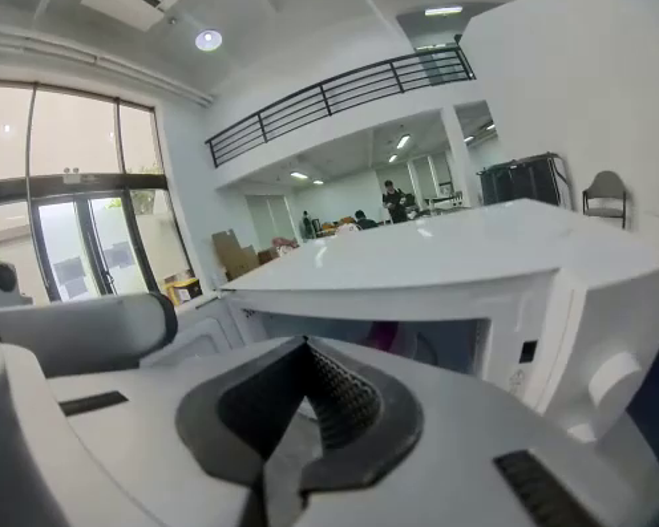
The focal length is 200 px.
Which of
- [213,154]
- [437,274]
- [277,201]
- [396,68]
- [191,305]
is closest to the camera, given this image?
[437,274]

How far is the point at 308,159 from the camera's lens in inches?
165.35

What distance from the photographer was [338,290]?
0.164 m

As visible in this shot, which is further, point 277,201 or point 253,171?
point 277,201

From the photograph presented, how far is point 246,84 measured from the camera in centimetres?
329.0

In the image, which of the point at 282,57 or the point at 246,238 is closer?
the point at 282,57

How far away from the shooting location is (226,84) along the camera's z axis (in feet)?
10.964

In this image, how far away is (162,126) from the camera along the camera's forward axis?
278.3cm

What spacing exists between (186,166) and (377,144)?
14.336 feet

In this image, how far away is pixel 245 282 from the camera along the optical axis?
0.259 m

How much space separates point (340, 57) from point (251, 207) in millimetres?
4342

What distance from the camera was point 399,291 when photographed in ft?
0.462

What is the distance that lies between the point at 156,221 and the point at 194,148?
1.991 meters

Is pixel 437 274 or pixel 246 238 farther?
pixel 246 238

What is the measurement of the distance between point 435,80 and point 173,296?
6.331m

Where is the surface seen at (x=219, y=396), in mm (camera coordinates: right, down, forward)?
(-35, 45, 55)

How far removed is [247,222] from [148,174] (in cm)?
277.3

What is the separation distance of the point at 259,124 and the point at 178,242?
307.4cm

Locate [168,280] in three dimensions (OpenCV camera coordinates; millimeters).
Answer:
(-3078, 398, 3180)

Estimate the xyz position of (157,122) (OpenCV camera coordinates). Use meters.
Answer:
(-3.651, -2.961, 2.771)

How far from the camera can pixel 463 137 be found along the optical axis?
2902 millimetres

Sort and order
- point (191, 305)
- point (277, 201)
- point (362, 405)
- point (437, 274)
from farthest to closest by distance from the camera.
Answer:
point (277, 201)
point (191, 305)
point (437, 274)
point (362, 405)

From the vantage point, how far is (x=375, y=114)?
3107mm
